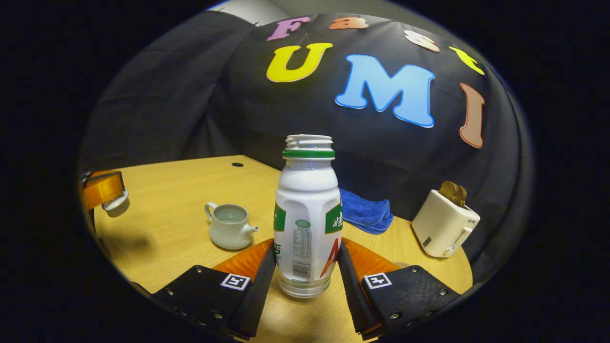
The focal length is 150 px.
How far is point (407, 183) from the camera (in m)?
0.439
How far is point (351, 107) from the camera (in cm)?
46.0
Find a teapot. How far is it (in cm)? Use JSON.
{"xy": [229, 228], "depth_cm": 18.3}
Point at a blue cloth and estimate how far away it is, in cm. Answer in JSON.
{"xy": [364, 212], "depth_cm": 40.2}
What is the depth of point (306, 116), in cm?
54.3
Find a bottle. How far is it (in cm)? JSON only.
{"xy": [308, 219], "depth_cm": 9.0}
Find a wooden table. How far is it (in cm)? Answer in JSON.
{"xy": [181, 190], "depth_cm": 32.0}
